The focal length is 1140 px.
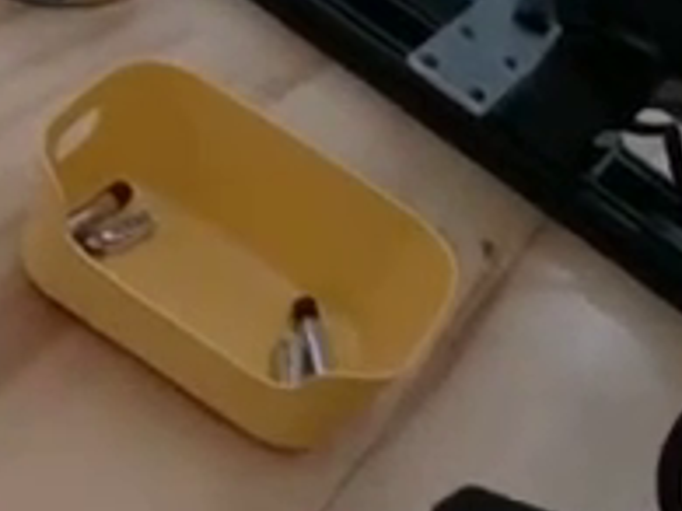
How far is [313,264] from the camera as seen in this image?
478 mm

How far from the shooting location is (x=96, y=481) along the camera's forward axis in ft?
1.220

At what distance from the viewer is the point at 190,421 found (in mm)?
410

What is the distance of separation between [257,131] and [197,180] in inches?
1.29

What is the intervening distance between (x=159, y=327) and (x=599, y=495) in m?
0.207

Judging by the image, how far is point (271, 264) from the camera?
483 mm

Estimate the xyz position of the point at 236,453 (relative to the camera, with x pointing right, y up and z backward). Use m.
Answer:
(-0.039, -0.072, -0.410)

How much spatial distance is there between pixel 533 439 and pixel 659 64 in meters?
0.206

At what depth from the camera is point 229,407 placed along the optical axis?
1.326 feet

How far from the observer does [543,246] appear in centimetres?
60.3

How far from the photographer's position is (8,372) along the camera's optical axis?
0.386 meters

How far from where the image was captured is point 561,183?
61.9 centimetres

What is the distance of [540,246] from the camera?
1.972 feet

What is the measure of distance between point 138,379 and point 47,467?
58 mm

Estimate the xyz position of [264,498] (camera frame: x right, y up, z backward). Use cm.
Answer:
(-2.8, -8.7, -40.1)

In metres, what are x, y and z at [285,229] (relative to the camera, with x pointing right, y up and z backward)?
(-0.025, 0.010, -0.477)

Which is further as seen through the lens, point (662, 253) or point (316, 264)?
point (662, 253)

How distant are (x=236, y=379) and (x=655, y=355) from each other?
0.862ft

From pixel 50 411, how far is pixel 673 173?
1.300 feet
